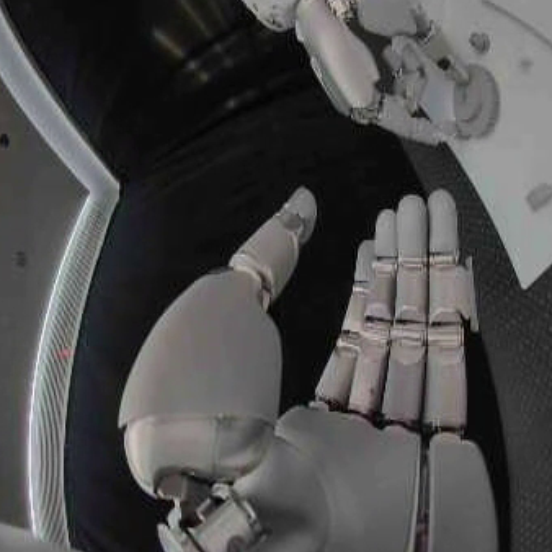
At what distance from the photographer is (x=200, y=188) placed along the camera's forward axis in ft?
3.991

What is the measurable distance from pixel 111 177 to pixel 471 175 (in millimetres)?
2223

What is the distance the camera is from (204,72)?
1.184 metres

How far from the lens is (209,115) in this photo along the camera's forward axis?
1.423 m

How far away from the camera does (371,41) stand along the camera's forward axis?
0.378 m

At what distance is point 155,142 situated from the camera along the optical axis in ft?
4.939

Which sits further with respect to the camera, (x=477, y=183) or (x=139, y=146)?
(x=139, y=146)

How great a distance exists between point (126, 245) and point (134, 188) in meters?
0.576

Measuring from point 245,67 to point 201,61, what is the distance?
28.4 centimetres

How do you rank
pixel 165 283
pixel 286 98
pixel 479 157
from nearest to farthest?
pixel 479 157, pixel 165 283, pixel 286 98

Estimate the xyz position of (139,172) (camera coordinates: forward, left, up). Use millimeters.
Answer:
(1665, 1187, 706)

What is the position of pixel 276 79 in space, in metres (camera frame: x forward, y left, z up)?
(1.269, 0.021, 1.045)

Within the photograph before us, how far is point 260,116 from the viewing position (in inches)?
53.36

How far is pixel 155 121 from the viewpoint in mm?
1375

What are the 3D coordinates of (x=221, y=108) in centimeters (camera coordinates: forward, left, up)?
(139.7, 40.6, 94.0)

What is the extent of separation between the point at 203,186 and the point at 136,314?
2.151 ft

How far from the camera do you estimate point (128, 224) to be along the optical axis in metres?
1.388

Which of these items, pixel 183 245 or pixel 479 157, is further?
pixel 183 245

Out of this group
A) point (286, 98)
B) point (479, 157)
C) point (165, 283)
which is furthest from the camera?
point (286, 98)

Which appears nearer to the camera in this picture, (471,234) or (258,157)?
(471,234)

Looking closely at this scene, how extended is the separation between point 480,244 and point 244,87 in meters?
1.546

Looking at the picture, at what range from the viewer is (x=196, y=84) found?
123.4cm

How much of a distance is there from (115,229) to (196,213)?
2.850 feet
